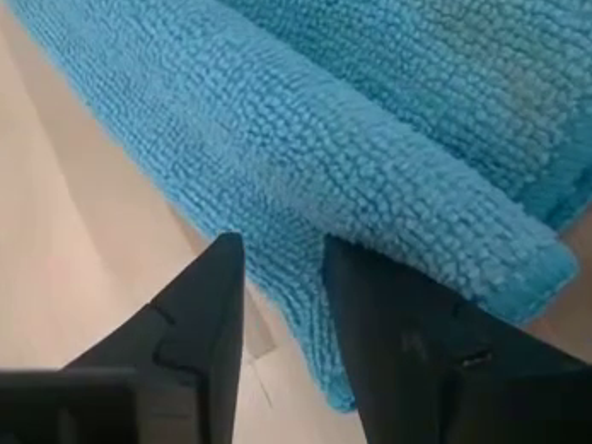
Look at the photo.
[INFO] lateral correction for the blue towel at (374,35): right
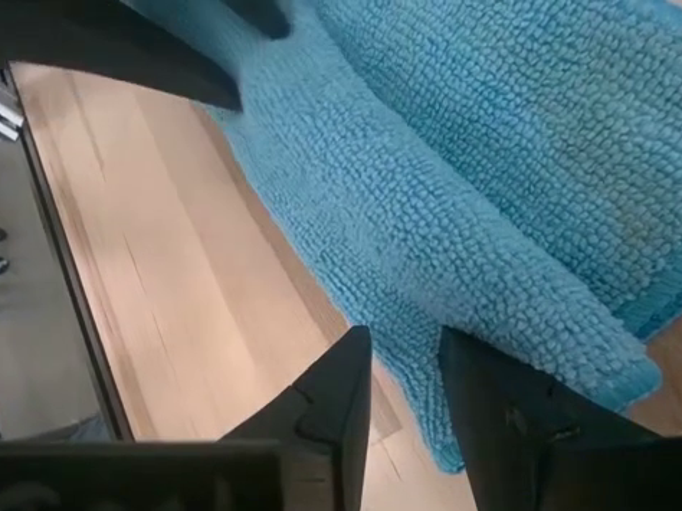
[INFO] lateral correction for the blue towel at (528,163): right
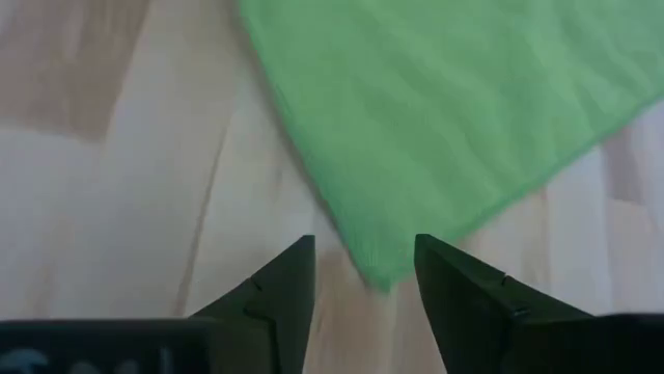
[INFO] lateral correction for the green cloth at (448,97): right
